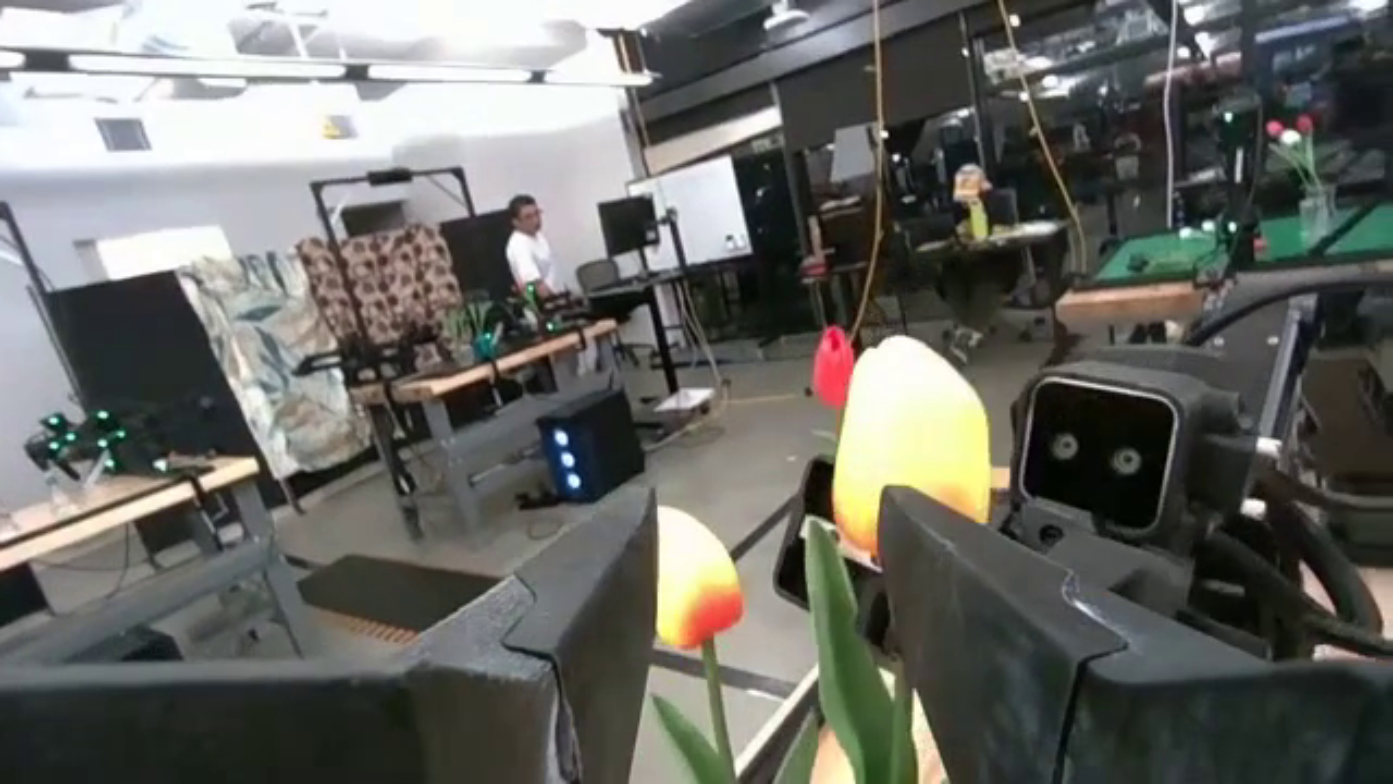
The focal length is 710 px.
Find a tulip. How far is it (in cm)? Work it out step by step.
Pixel: (834, 360)
Endpoints: (825, 403), (841, 329)
Size in pixels = √((841 − 825)² + (403 − 329)²) = 76 px
True size ≈ 4.9 cm
Distance = focal length × true size ÷ size in pixels = 710 × 4.9 ÷ 76 = 45.8 cm
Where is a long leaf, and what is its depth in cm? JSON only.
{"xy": [854, 695], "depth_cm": 17.2}
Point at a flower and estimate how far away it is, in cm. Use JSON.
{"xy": [699, 578], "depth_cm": 22.9}
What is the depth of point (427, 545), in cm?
357.5
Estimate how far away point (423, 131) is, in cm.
503.9
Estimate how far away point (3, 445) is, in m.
3.59
